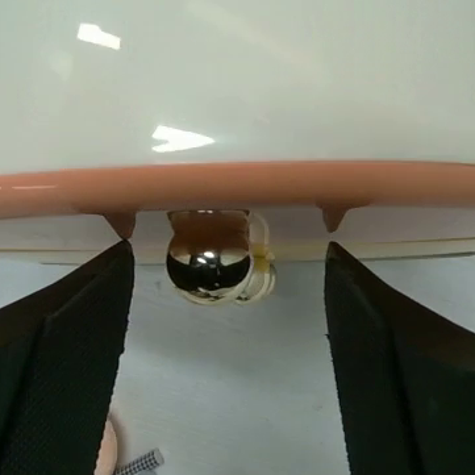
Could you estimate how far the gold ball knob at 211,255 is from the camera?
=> about 14.4 centimeters
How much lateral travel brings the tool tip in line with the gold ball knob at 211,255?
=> left by 0.4 centimeters
